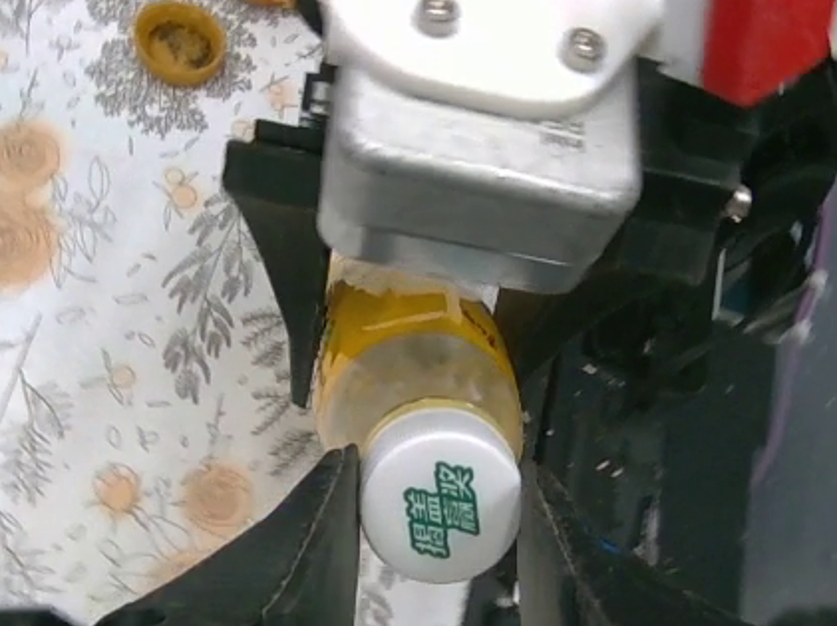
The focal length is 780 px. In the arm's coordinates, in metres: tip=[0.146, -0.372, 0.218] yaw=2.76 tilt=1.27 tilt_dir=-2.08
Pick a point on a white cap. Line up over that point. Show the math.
White cap: at (440, 489)
Where the gripper would land: (442, 477)
Error right in the image ≈ -0.004 m
Error up in the image ≈ -0.005 m
Image right, in the arm's axes = (cos(yaw), sin(yaw)) = (cos(2.76), sin(2.76)) = (-0.928, 0.372)
Image up, in the arm's axes = (-sin(yaw), cos(yaw)) = (-0.372, -0.928)
Move = error right · image right + error up · image up = -0.004 · (-0.928, 0.372) + (-0.005) · (-0.372, -0.928) = (0.006, 0.003) m
Target = tip + move = (0.146, -0.372) + (0.006, 0.003) = (0.152, -0.369) m
Length of the move = √(0.006² + 0.003²) = 0.007 m
Lined up before the move (within 0.02 m)? 0.007 < 0.02, so yes
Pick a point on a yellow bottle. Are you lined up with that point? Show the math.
Yellow bottle: at (414, 380)
Where the gripper would land: (442, 477)
Error right in the image ≈ -0.002 m
Error up in the image ≈ 0.024 m
Image right, in the arm's axes = (cos(yaw), sin(yaw)) = (cos(2.76), sin(2.76)) = (-0.928, 0.372)
Image up, in the arm's axes = (-sin(yaw), cos(yaw)) = (-0.372, -0.928)
Move = error right · image right + error up · image up = -0.002 · (-0.928, 0.372) + 0.024 · (-0.372, -0.928) = (-0.007, -0.023) m
Target = tip + move = (0.146, -0.372) + (-0.007, -0.023) = (0.139, -0.395) m
Length of the move = √((-0.007)² + (-0.023)²) = 0.024 m
Lined up (within 0.02 m)? 0.024 ≥ 0.02, so no
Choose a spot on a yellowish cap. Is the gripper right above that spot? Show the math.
Yellowish cap: at (179, 38)
Where the gripper would land: (442, 477)
Error right in the image ≈ -0.069 m
Error up in the image ≈ 0.252 m
Image right, in the arm's axes = (cos(yaw), sin(yaw)) = (cos(2.76), sin(2.76)) = (-0.928, 0.372)
Image up, in the arm's axes = (-sin(yaw), cos(yaw)) = (-0.372, -0.928)
Move = error right · image right + error up · image up = -0.069 · (-0.928, 0.372) + 0.252 · (-0.372, -0.928) = (-0.030, -0.260) m
Target = tip + move = (0.146, -0.372) + (-0.030, -0.260) = (0.116, -0.632) m
Length of the move = √((-0.030)² + (-0.260)²) = 0.262 m
Lined up (within 0.02 m)? 0.262 ≥ 0.02, so no
